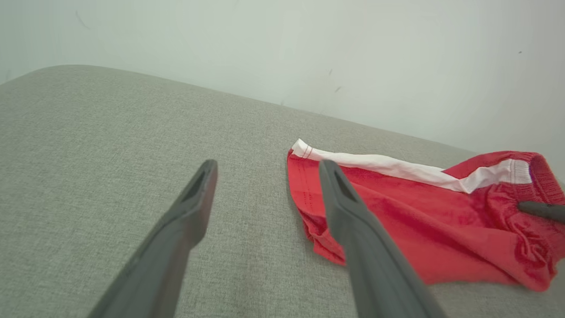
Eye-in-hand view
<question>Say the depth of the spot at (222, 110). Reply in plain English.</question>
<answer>The photo places the spot at (222, 110) at a depth of 13.8 in.</answer>
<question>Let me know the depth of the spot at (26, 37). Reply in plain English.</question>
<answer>The distance from the camera to the spot at (26, 37) comes out to 18.6 in.</answer>
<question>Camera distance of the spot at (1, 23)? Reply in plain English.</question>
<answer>The distance from the camera to the spot at (1, 23) comes out to 17.7 in.</answer>
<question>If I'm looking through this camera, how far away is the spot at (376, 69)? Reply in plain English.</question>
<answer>The distance from the camera to the spot at (376, 69) comes out to 22.9 in.</answer>
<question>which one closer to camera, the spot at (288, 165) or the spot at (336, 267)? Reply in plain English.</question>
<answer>Between the spot at (336, 267) and the spot at (288, 165), the nearer to the camera turns out to be the spot at (336, 267).</answer>
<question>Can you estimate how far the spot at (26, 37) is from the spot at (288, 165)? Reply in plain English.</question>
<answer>In the real scene, the spot at (288, 165) and the spot at (26, 37) are separated by 25.4 in, point to point.</answer>
